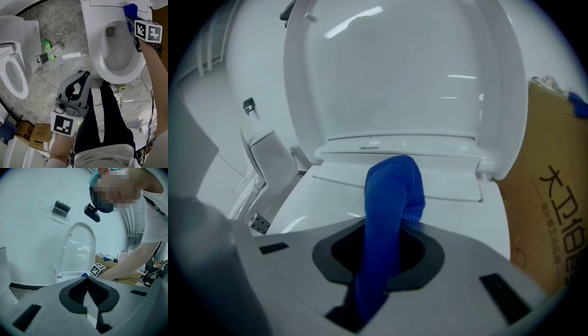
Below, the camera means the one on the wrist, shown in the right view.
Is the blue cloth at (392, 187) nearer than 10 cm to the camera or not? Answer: yep
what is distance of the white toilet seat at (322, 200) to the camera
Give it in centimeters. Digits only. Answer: 15.0
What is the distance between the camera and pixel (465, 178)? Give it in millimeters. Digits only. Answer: 110
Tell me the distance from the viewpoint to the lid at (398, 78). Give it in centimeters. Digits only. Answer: 11.5
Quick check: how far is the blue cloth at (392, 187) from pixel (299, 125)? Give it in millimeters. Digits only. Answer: 244
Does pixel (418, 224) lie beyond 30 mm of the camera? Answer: yep
